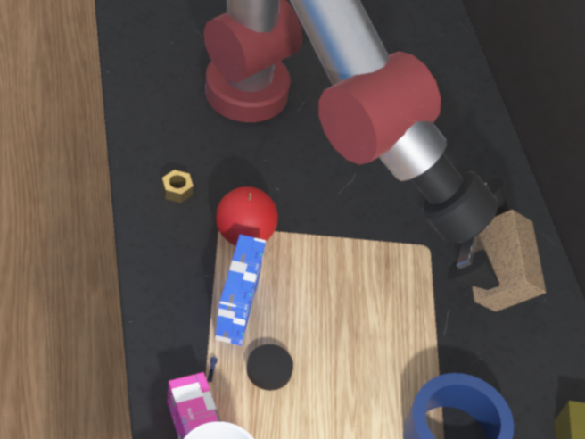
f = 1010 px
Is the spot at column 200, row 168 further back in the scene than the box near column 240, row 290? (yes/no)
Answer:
Yes
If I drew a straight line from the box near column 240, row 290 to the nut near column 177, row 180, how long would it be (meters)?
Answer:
0.2
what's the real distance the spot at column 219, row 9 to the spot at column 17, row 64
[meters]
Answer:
0.9
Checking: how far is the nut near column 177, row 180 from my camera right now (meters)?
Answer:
1.2
